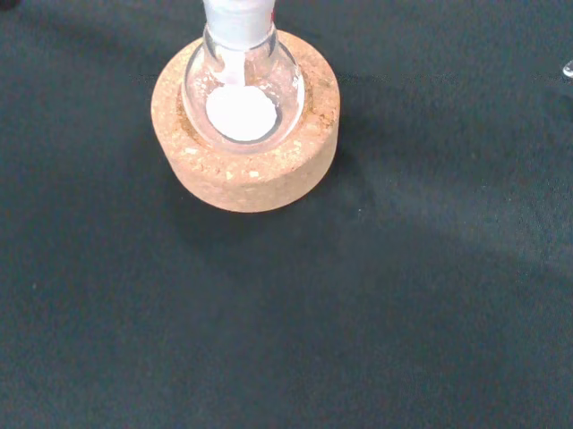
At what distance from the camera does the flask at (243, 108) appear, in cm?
21.2 cm.
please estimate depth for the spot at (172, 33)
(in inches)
11.0 in.
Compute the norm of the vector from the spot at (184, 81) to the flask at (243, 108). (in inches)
1.1 in.
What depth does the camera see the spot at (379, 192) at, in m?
0.240 m.
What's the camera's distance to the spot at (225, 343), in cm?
21.4 cm.
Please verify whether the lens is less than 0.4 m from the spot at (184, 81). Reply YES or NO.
YES.
